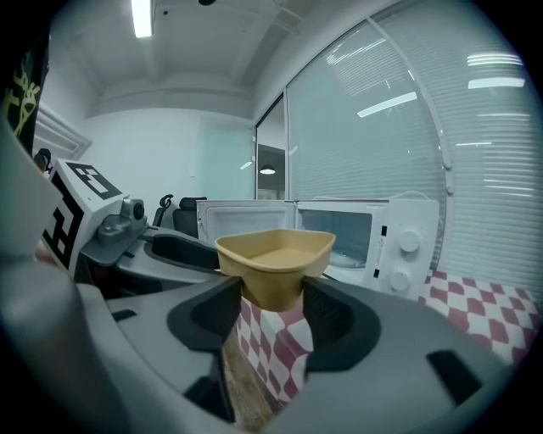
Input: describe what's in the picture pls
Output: A wide-angle view of a gripper holding a yellow container in front of an open white microwave, with a red and white checkered cloth and glass partitions with blinds around it.
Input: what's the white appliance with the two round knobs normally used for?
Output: It's a microwave, normally used for heating up food and drinks.
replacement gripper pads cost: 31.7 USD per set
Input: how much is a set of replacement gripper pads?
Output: A set costs 31.7 USD.
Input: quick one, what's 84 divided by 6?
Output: 14
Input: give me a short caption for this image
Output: Gripper holding a yellow container
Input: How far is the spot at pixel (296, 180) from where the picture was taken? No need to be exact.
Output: Roughly 1070 mm.
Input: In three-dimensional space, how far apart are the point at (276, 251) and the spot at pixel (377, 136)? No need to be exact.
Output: That's roughly 764 mm.
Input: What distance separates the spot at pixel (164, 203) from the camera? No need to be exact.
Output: Depth: 1284 mm.
